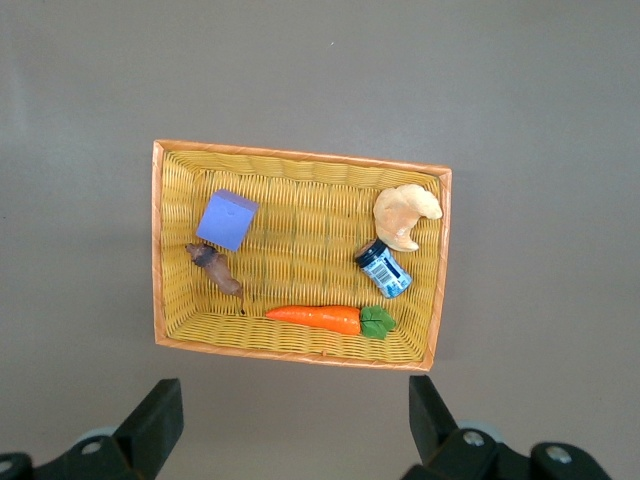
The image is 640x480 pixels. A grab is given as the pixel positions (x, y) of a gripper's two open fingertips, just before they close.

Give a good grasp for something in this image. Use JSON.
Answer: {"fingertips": [[204, 207], [257, 231]]}

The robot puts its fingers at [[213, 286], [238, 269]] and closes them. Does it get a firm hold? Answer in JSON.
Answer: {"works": true}

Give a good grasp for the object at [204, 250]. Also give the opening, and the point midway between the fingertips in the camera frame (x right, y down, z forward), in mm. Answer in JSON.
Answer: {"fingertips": [[196, 269], [229, 254]], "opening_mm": 52, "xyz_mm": [-153, 29, 543]}

